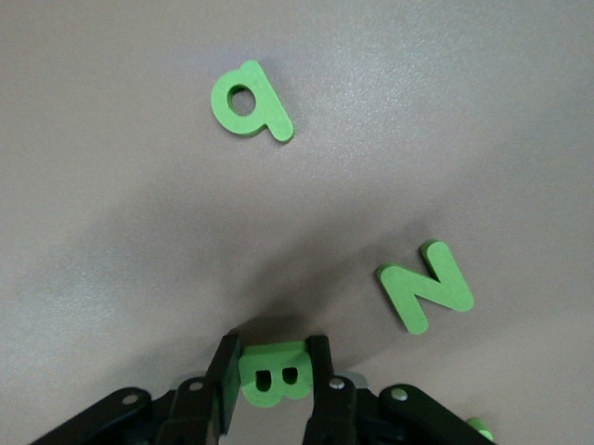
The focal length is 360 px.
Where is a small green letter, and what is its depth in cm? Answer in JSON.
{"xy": [269, 113], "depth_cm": 13.6}
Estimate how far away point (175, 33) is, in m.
0.138
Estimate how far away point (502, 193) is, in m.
0.144
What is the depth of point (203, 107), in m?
0.142
